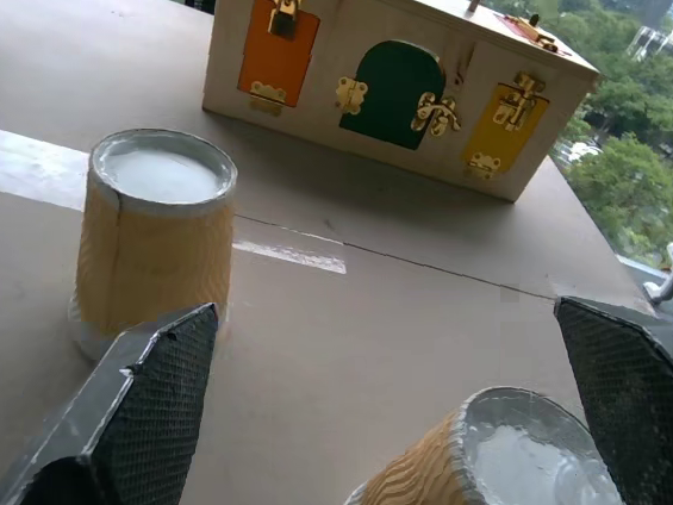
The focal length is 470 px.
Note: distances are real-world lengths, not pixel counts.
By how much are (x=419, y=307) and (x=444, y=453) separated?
15.9 cm

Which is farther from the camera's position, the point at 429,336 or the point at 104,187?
the point at 429,336

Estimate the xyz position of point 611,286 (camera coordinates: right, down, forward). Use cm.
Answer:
(22.2, 2.7, 37.3)

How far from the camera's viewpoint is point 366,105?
0.377m

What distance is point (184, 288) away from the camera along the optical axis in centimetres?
17.7

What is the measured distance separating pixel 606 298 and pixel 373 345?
218 millimetres

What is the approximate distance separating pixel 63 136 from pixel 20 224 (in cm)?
9.2

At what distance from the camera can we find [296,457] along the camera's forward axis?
0.188m

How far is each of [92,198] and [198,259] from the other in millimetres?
42

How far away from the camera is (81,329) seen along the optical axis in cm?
19.2

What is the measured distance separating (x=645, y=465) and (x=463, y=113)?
0.347m

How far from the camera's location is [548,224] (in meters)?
0.421

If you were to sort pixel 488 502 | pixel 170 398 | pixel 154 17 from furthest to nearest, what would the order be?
pixel 154 17
pixel 488 502
pixel 170 398

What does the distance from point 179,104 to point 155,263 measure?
25.5 centimetres

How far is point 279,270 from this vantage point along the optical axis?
0.881 feet

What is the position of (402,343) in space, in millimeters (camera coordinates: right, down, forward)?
(36, 50, 254)

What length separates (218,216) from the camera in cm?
17.4

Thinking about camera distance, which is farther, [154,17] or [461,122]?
[154,17]

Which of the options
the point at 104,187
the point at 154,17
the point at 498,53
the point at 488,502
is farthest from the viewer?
the point at 154,17

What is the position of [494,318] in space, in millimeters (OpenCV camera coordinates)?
(101, 42, 296)

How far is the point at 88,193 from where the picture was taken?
16.6cm

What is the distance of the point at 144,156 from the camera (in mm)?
177

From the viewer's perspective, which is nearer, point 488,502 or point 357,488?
point 488,502
